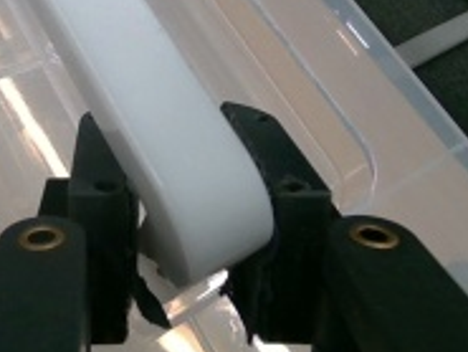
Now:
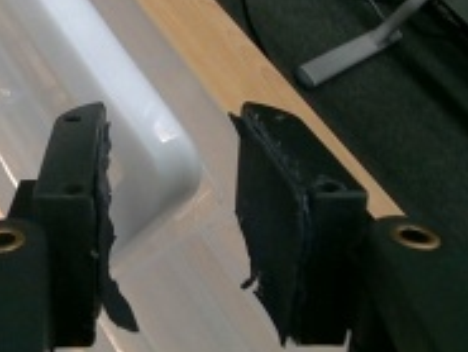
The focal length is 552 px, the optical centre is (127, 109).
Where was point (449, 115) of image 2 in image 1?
out of view
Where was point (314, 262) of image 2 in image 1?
on the gripper
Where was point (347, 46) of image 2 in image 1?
[447, 26]
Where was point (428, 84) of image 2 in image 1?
out of view
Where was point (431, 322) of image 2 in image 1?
on the gripper
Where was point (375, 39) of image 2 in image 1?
out of view
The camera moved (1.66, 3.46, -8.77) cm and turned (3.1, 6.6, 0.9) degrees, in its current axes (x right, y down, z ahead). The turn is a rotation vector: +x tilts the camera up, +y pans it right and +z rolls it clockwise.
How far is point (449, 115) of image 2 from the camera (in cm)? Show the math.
In image 1: out of view, so can't triangulate
Depth by eye ≈ 164.6 cm
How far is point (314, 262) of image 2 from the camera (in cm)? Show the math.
In image 1: it moves with the camera, so can't triangulate
Depth by eye ≈ 7.5 cm
